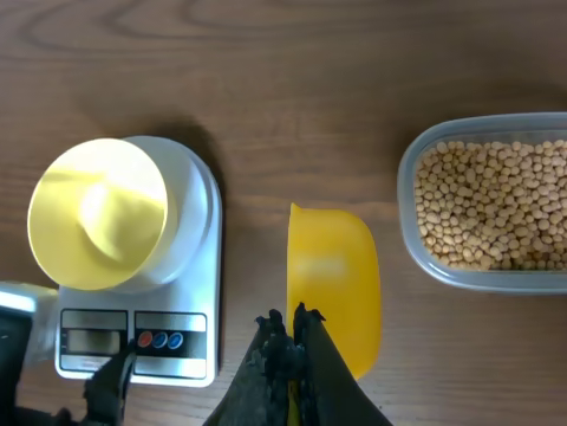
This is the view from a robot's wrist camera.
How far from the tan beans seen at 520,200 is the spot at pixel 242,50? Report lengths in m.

Around 0.291 metres, point to point.

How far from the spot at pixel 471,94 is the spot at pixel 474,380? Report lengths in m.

Around 0.245 metres, point to point.

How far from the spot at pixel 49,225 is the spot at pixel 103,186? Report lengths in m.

Around 0.054 metres, point to point.

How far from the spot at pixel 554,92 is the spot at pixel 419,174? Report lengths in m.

Around 0.170 metres, point to point.

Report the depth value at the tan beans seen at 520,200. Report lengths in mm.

About 272 millimetres.

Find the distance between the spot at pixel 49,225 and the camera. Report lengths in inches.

I'd estimate 12.3 inches.

